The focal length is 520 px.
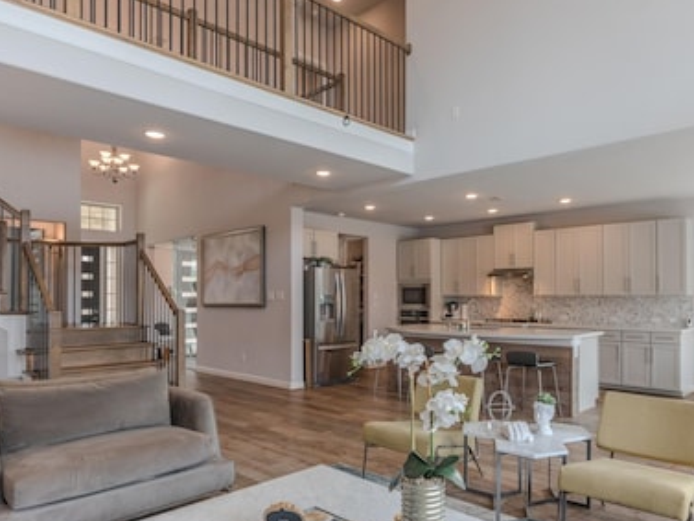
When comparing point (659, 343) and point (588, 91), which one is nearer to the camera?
point (588, 91)

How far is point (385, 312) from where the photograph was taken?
9.27 meters

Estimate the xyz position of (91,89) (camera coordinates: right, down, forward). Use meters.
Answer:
(-1.60, -1.08, 3.62)

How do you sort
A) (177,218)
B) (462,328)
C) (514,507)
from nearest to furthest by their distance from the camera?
(514,507)
(462,328)
(177,218)

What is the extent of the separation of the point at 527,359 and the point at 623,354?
2.21m

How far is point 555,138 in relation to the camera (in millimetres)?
4466

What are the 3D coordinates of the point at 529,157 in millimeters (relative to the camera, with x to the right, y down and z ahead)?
(1680, -935, 4658)

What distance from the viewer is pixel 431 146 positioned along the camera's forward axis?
5489 millimetres

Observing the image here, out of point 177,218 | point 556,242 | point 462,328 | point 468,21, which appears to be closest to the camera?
point 468,21

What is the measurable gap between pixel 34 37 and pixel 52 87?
0.31 meters

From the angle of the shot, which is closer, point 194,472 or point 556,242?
point 194,472

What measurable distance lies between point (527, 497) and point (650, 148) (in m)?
3.09

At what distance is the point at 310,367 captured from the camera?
764 centimetres

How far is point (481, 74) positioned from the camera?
5.06 meters

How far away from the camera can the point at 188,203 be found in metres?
9.71

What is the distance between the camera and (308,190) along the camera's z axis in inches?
280

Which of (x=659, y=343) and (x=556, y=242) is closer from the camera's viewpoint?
(x=659, y=343)

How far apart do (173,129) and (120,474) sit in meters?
2.65

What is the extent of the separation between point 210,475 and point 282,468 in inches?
35.2

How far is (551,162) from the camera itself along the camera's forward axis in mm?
4787

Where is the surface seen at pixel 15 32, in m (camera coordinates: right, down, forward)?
(-1.88, -1.30, 3.33)

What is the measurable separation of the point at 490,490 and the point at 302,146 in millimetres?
3221

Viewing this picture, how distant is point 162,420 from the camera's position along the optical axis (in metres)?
3.54
